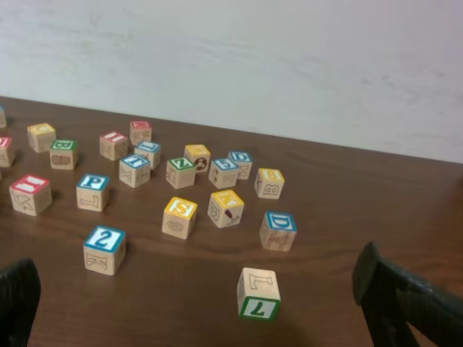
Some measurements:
- From the camera's spot, on which side of the cube at pixel 258,283 should I tell someone to look for the block at pixel 105,242, right or left?
- Left.
- With x increasing toward the image's left edge, which of the cube at pixel 258,283 or the block at pixel 105,242 has the larger x?
- The block.
